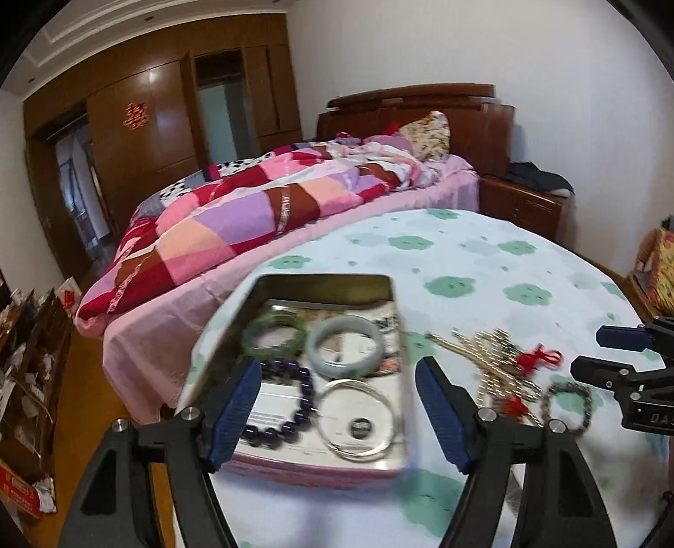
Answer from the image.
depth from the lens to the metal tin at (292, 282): 295 mm.
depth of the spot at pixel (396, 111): 1791 mm.
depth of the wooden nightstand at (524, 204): 1154 mm.
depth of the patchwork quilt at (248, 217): 820 mm.
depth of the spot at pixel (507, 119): 1152 mm.
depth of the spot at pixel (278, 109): 2933 mm.
